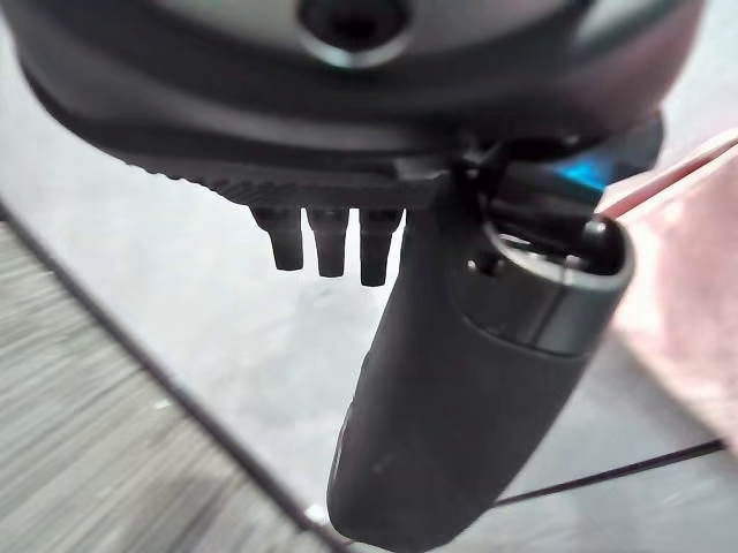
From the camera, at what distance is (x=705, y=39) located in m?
0.208

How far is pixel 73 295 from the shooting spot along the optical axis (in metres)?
0.644

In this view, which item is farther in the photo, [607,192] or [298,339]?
[298,339]

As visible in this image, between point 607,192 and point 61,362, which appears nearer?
point 607,192

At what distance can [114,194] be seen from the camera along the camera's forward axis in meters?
0.496

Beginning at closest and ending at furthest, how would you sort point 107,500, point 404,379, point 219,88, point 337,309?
point 219,88 < point 404,379 < point 337,309 < point 107,500

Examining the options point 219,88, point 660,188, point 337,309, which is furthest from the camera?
point 337,309

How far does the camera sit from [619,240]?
0.069m

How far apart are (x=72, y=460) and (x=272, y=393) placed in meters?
0.356

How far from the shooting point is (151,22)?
0.041 meters

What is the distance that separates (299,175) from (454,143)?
0.088 ft

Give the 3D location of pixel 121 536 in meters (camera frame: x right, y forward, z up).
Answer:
(-0.389, 0.537, -0.388)

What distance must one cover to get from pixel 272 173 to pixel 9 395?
2.559ft

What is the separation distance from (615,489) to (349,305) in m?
0.334

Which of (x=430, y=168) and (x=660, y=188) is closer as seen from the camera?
(x=430, y=168)

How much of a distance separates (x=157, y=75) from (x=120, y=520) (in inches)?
29.15

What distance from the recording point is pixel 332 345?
0.441 meters

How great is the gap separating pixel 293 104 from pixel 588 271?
59mm

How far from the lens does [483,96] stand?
0.046m

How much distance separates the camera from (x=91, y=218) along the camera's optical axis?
53.7 centimetres

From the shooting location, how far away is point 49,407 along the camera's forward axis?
57.8 cm

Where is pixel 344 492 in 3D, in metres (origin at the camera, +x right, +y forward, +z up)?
(-0.009, 0.120, -0.070)

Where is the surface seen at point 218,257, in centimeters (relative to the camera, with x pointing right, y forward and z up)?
(-20.3, 46.3, 4.1)
